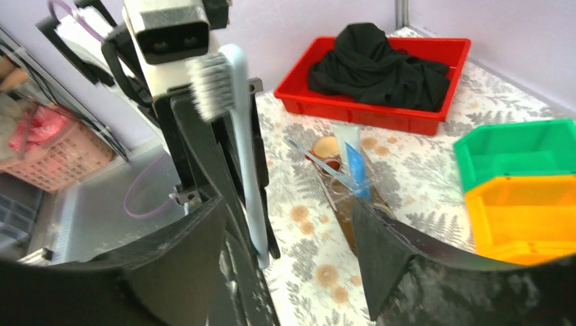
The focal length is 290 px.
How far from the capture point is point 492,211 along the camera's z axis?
0.518m

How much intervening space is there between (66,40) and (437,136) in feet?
2.305

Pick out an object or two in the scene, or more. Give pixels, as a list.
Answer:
- bristled toothbrush (241, 156)
- dark wooden tray (345, 216)

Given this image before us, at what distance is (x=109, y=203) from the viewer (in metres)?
0.824

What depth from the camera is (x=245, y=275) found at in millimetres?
576

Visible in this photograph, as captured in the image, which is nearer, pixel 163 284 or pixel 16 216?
pixel 163 284

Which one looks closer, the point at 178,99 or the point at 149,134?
the point at 178,99

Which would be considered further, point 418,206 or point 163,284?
point 418,206

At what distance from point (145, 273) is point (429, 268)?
0.063m

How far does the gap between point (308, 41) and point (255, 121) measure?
2.648 ft

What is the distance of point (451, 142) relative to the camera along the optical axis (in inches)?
25.09

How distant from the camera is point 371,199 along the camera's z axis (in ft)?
1.866

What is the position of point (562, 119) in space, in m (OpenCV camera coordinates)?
(0.473, -0.081, 0.505)

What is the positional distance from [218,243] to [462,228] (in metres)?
0.523

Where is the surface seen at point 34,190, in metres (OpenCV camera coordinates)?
(-0.821, 0.077, 0.932)

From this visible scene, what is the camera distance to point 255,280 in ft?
1.849

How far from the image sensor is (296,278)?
546 millimetres

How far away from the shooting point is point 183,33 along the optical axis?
0.559ft
